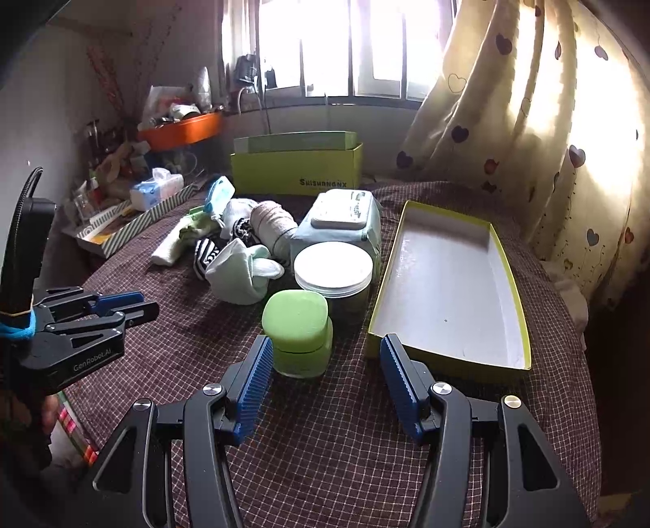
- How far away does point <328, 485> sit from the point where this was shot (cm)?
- In this image, the depth of point <328, 485> is roughly 12.7cm.
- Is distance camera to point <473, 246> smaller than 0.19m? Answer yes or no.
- no
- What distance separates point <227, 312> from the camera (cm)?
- Point <227, 312> appears at a camera distance of 25.6cm.
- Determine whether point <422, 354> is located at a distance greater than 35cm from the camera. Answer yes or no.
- no
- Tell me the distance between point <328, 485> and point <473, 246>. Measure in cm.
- Straight-line distance, point <328, 485> to point <473, 246>: 37.1cm.
